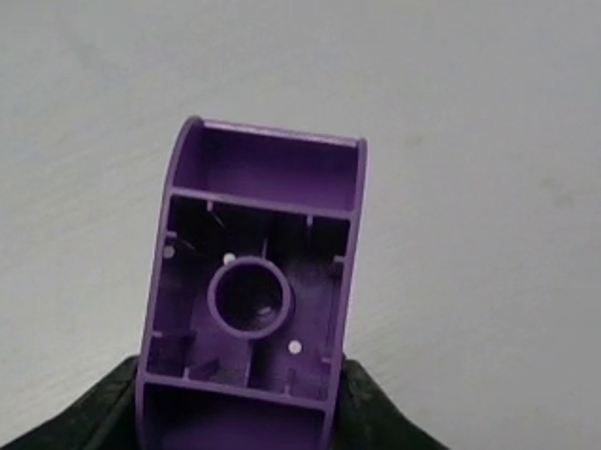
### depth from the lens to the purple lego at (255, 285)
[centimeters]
Around 13.4 cm.

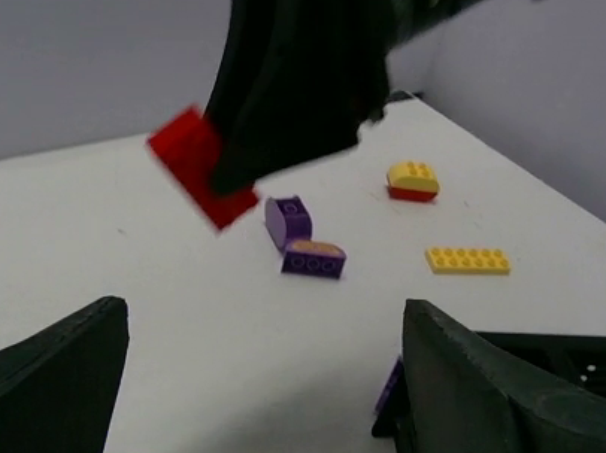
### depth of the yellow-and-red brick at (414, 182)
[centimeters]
Around 74.0 cm.

